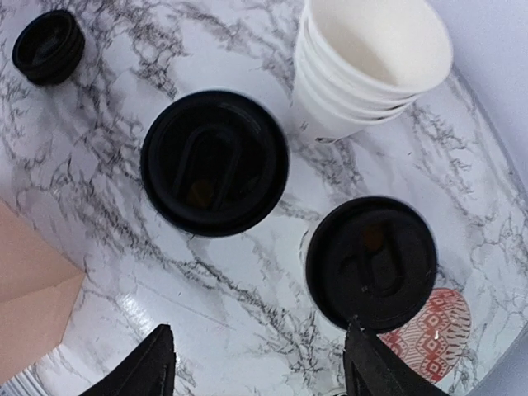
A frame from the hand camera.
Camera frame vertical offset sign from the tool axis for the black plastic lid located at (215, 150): up
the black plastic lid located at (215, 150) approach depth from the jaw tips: 9 cm
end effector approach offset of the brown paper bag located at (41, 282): 8 cm
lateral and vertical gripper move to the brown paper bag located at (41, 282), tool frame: left 19 cm, down 6 cm
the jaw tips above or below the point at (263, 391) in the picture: above
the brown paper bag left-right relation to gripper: left
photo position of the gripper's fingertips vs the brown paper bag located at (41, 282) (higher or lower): lower
